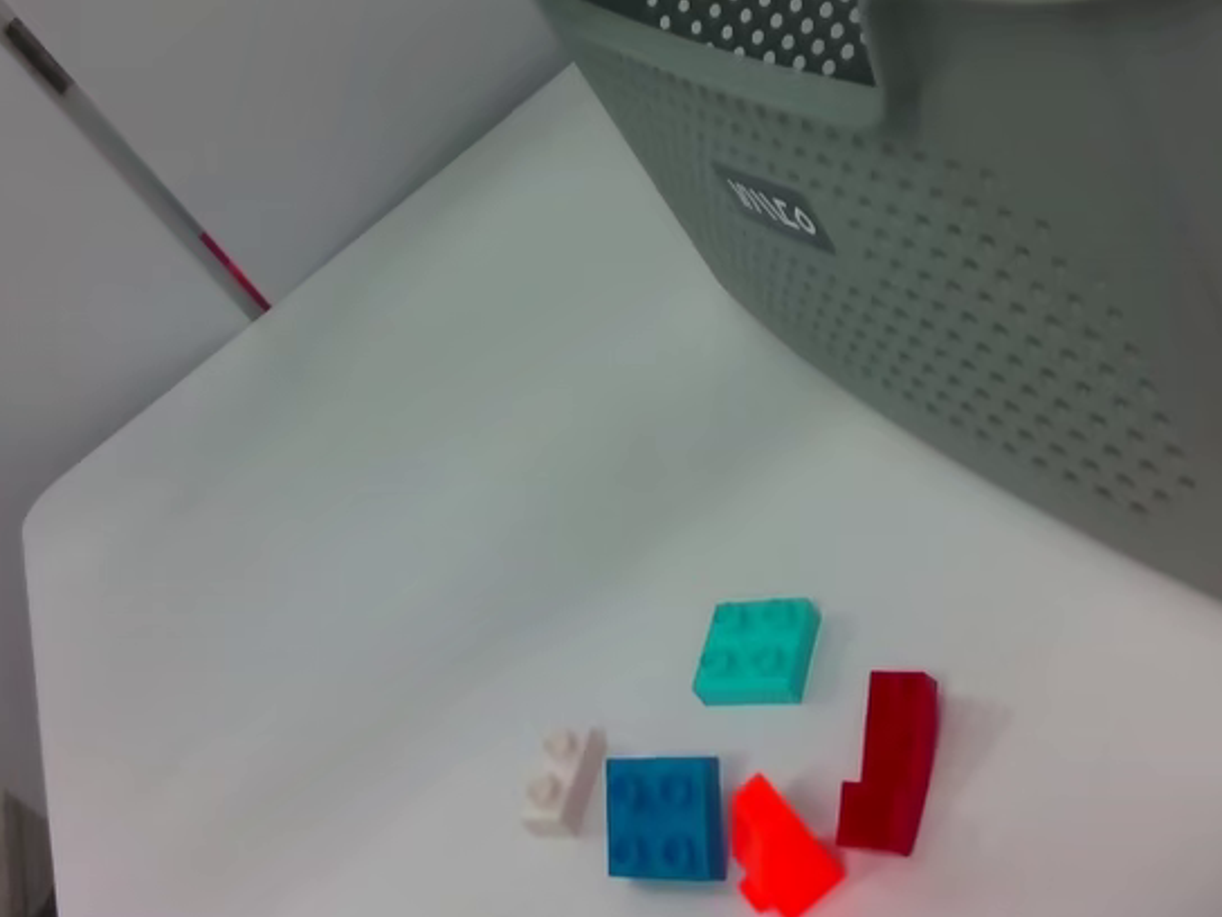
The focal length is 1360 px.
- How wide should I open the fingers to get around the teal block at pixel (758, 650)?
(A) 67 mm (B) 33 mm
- B
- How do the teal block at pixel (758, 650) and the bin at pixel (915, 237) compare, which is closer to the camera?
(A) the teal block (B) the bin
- B
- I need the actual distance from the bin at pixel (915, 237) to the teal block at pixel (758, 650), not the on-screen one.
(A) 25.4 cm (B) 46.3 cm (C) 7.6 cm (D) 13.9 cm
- D
